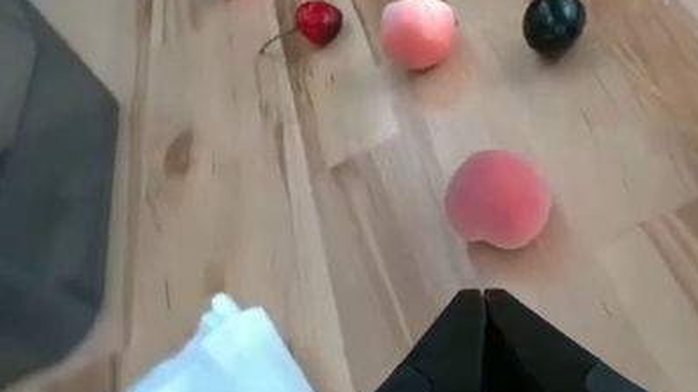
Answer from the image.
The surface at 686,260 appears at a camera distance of 0.157 meters.
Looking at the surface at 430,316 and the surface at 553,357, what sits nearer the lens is the surface at 553,357.
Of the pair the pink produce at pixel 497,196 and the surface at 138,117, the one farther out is the surface at 138,117.
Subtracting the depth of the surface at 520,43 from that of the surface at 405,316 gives -0.053 meters.
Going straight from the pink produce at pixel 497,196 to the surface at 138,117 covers 0.240 meters.
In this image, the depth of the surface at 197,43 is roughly 0.367 meters.
